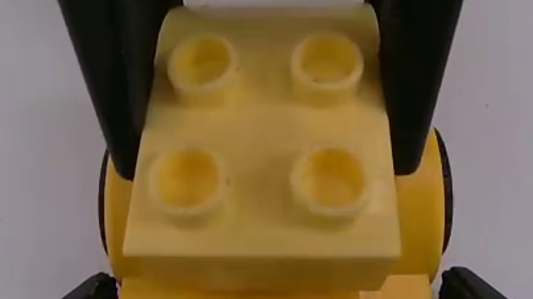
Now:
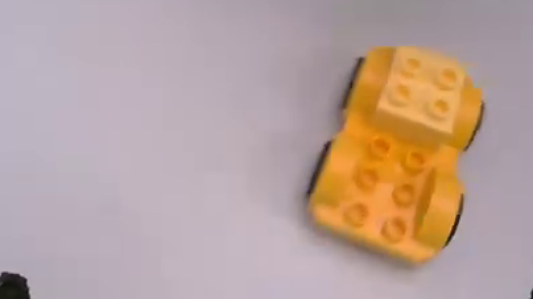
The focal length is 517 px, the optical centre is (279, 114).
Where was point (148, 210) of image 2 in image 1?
out of view
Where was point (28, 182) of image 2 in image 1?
out of view
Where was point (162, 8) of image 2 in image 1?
out of view
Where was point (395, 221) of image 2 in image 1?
out of view
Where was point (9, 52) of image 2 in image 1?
out of view
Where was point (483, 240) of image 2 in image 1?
out of view
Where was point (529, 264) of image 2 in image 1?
out of view
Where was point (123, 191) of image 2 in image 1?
out of view
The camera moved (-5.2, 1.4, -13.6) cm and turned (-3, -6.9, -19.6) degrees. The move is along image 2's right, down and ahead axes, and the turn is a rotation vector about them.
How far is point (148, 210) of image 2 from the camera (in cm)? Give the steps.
Same point in image 1: out of view, so can't triangulate
Estimated depth ≈ 21.9 cm
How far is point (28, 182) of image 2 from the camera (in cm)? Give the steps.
Same point in image 1: out of view, so can't triangulate
Estimated depth ≈ 22.1 cm
